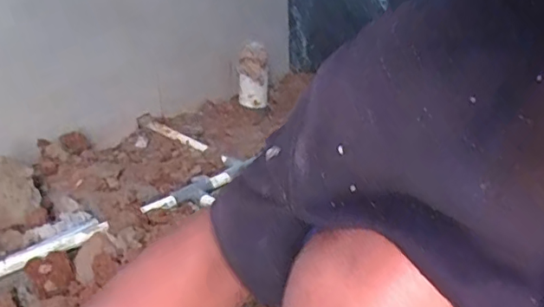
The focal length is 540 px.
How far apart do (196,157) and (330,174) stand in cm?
108.8

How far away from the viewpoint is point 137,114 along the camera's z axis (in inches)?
65.62

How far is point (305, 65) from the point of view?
79.85 inches

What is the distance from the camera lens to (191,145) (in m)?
1.40

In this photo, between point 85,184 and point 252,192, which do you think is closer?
point 252,192

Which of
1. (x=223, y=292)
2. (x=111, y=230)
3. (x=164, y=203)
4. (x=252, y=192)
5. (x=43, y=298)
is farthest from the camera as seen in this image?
(x=164, y=203)

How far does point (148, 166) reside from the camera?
1.36m

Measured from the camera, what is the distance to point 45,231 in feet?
3.40

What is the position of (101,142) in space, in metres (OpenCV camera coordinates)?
(-0.464, -0.030, 1.469)

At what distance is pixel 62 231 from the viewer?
103.6 cm

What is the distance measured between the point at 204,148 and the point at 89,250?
44.9 centimetres

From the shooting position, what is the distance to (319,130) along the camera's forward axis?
0.27 m

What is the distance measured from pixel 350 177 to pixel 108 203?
39.68 inches

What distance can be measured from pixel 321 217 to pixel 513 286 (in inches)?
3.42

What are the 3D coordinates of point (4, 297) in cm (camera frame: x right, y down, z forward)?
(-45.3, 24.3, 91.2)

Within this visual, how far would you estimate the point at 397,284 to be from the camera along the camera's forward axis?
230 millimetres

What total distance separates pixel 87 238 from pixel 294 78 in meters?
1.12

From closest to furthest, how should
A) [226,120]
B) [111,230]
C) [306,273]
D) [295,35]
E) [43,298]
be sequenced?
[306,273] < [43,298] < [111,230] < [226,120] < [295,35]

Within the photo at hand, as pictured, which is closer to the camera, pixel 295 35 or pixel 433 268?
pixel 433 268

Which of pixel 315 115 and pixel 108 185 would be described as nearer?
pixel 315 115

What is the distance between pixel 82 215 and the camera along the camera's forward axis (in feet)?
3.64

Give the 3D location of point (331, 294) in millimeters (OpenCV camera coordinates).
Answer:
(27, 64, 244)
